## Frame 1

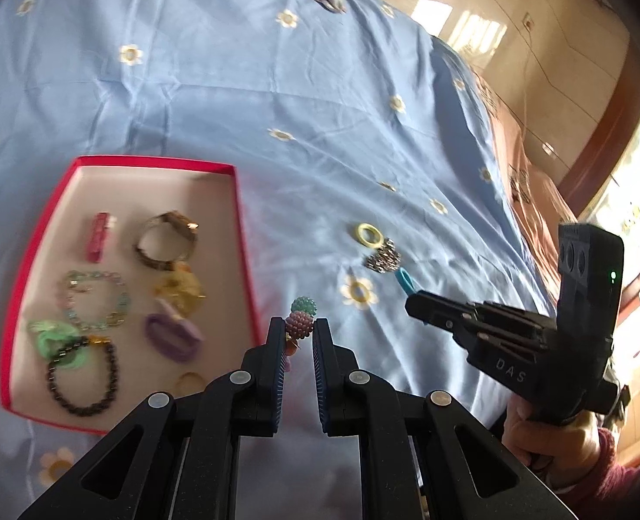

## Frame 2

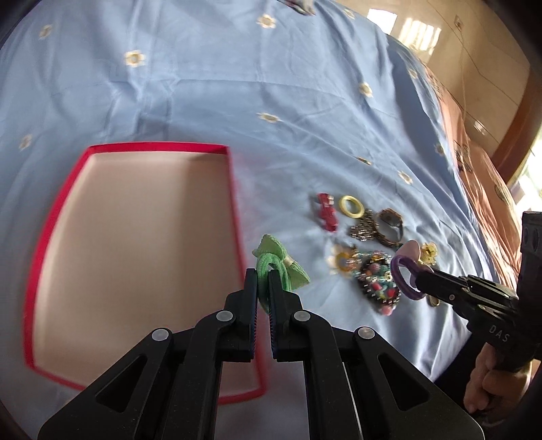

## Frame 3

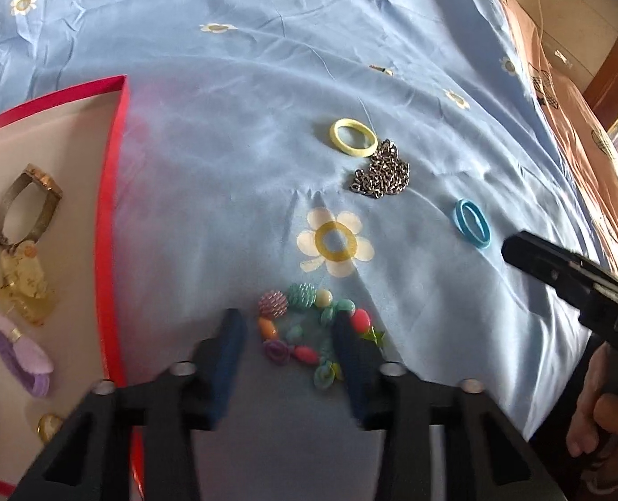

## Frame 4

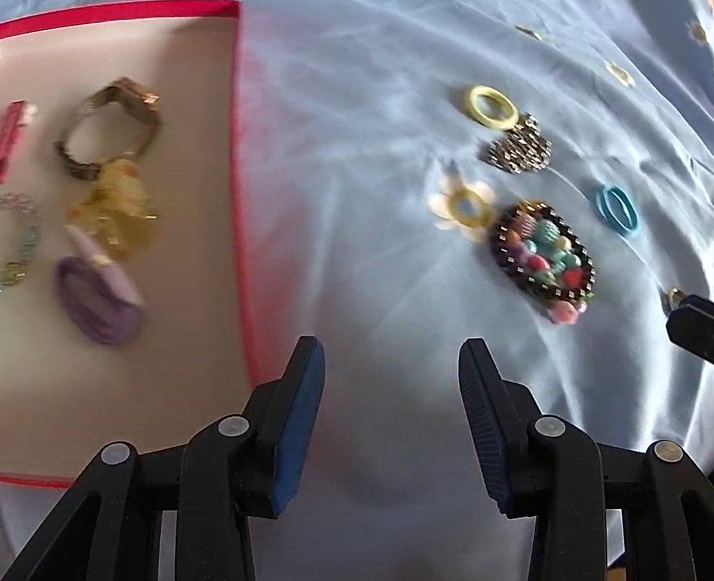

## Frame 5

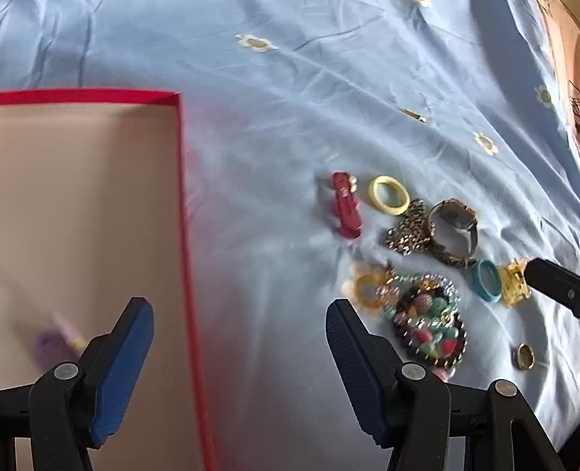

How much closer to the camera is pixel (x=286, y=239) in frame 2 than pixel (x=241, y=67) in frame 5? 9.1 cm
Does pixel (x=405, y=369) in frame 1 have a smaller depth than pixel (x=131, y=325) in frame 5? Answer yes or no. no
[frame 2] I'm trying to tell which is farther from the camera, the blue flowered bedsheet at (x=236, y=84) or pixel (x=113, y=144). the blue flowered bedsheet at (x=236, y=84)
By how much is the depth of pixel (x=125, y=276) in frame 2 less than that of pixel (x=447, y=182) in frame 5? 14.7 cm
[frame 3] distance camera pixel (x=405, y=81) roughly 25.0 cm
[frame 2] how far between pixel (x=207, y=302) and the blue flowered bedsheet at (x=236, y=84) roughly 43.2 cm
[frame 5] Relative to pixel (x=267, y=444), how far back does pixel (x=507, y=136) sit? roughly 34.3 cm
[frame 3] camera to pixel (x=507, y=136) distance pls roughly 29.4 cm
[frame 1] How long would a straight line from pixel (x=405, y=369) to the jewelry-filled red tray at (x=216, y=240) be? roughly 22.5 cm
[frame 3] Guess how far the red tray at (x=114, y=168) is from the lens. roughly 13.6 cm
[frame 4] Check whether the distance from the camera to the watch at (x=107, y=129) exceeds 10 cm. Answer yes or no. yes
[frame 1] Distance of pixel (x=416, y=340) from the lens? roughly 26.4 cm
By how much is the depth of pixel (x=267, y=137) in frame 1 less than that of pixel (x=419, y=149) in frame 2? 8.9 cm
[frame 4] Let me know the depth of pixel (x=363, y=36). roughly 25.6 cm
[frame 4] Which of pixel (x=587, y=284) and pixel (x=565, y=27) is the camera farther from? pixel (x=565, y=27)
